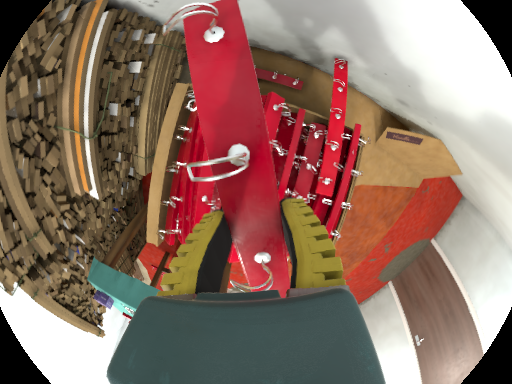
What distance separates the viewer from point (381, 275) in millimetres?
1481

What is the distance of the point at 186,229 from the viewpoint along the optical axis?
428 millimetres

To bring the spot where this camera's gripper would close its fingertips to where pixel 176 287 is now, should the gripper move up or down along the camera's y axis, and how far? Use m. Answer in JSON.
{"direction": "down", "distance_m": 0.020}

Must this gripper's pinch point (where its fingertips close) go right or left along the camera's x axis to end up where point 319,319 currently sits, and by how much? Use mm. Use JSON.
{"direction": "right", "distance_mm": 17}

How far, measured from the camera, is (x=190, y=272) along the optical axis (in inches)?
2.90

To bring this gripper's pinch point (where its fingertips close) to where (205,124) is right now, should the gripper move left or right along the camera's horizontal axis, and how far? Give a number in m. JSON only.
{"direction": "left", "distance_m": 0.034}

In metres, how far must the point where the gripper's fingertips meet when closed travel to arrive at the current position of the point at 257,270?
0.05

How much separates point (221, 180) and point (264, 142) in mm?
40

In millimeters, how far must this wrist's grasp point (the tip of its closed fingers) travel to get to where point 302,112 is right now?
366

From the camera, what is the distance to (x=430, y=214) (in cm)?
98.7

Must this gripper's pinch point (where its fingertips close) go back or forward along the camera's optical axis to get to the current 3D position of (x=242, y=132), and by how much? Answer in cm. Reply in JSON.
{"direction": "back", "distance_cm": 3.2}

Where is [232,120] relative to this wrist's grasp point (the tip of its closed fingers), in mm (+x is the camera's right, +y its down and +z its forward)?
(-15, -72, -35)

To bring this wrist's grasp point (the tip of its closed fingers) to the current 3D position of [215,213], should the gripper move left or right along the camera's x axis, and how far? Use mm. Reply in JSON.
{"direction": "left", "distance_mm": 32}

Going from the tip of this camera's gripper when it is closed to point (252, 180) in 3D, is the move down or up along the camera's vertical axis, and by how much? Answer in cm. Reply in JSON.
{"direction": "up", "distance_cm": 3.3}

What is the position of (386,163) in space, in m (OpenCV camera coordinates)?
(0.785, -0.172, 0.796)

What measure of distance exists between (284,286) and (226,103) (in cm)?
17.8

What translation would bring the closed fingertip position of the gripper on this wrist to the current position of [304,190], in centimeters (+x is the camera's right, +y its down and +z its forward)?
(13.8, -2.9, 32.7)

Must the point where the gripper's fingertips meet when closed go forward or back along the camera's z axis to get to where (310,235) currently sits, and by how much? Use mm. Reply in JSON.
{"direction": "back", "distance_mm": 55}

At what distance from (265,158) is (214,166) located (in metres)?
0.04

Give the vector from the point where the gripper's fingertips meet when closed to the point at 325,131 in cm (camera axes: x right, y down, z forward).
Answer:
(19.8, -19.7, 29.4)
